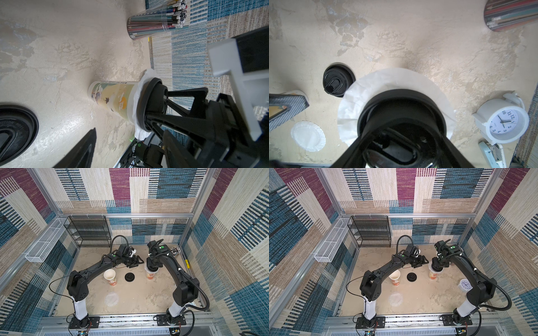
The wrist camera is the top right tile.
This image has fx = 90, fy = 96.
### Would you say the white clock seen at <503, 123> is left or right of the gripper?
Right, that's it.

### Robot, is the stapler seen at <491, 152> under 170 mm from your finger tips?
no

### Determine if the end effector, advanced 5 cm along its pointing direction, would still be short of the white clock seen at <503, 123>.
yes

